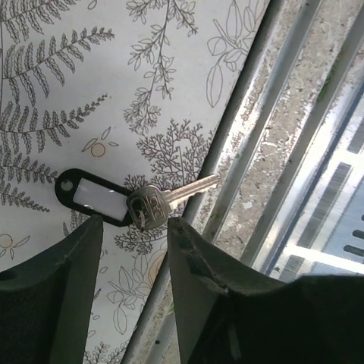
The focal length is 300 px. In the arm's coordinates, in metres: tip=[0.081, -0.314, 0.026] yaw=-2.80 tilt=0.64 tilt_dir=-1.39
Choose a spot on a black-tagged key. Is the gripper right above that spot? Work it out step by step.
Black-tagged key: at (116, 203)
Going straight down, the gripper lands at: (130, 214)
Offset right in the picture: about -0.007 m
Offset up in the picture: about 0.006 m
Picture right, in the arm's axes = (cos(yaw), sin(yaw)) = (cos(-2.80), sin(-2.80)) = (-0.942, -0.335)
Picture up, in the arm's axes = (-sin(yaw), cos(yaw)) = (0.335, -0.942)
Move = offset right * picture right + offset up * picture up = -0.007 * (-0.942, -0.335) + 0.006 * (0.335, -0.942) = (0.009, -0.003) m
Target = tip + move = (0.081, -0.314) + (0.009, -0.003) = (0.090, -0.317) m
Length of the move = sqrt(0.009^2 + (-0.003)^2) = 0.009 m
Lined up (within 0.02 m)? 0.009 < 0.02, so yes
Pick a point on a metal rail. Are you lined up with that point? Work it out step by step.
Metal rail: at (261, 129)
Going straight down, the gripper lands at: (130, 214)
Offset right in the picture: about 0.071 m
Offset up in the picture: about 0.046 m
Picture right, in the arm's axes = (cos(yaw), sin(yaw)) = (cos(-2.80), sin(-2.80)) = (-0.942, -0.335)
Picture up, in the arm's axes = (-sin(yaw), cos(yaw)) = (0.335, -0.942)
Move = offset right * picture right + offset up * picture up = 0.071 * (-0.942, -0.335) + 0.046 * (0.335, -0.942) = (-0.051, -0.067) m
Target = tip + move = (0.081, -0.314) + (-0.051, -0.067) = (0.030, -0.381) m
Length of the move = sqrt((-0.051)^2 + (-0.067)^2) = 0.084 m
Lined up (within 0.02 m)? 0.084 >= 0.02, so no
